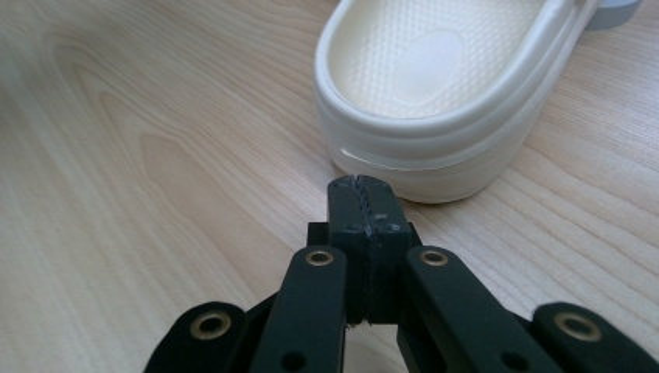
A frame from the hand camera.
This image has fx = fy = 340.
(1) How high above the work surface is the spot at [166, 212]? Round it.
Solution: Approximately 0 cm.
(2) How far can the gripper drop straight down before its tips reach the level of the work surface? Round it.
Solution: Approximately 3 cm.
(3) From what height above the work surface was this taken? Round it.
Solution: Approximately 13 cm.
